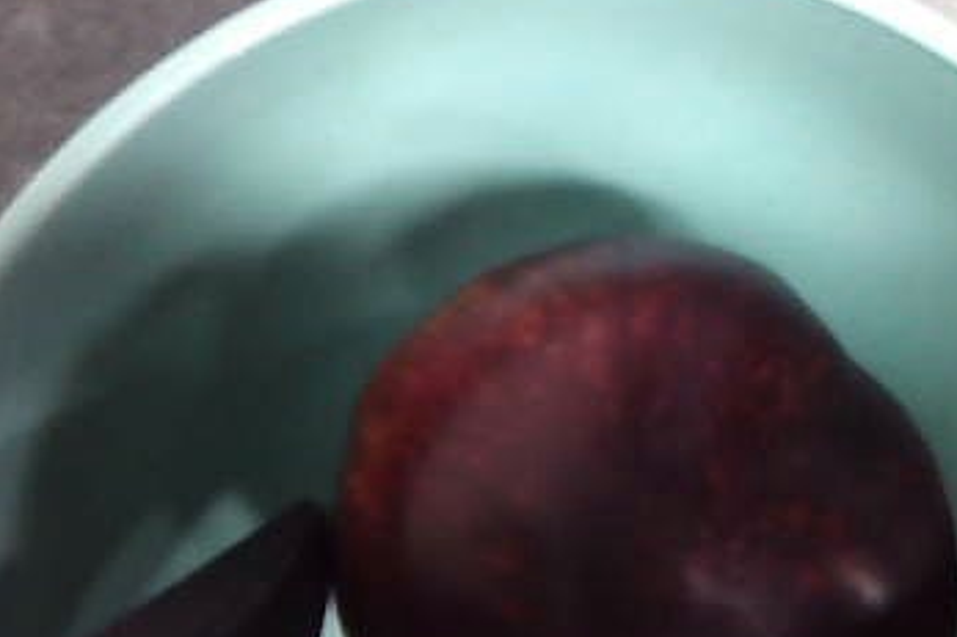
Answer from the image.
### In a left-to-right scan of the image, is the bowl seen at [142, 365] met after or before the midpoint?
before

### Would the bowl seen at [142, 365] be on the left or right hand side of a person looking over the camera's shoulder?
left

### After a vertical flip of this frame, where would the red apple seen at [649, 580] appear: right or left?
right

